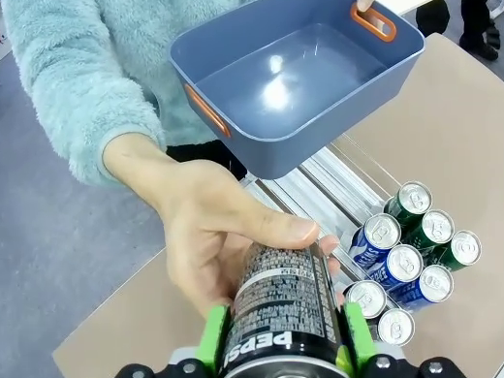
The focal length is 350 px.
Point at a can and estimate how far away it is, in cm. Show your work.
Location: (281, 311)
Endpoints: (224, 341), (341, 338)
Size in pixels = sqrt((341 - 224)^2 + (341 - 338)^2) = 117 px
Real size: about 4.1 cm
Distance = focal length * real size / size in pixels = 350 * 4.1 / 117 = 12.3 cm
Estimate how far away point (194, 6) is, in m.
0.41
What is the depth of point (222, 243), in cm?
20.8
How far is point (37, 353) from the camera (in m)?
1.26
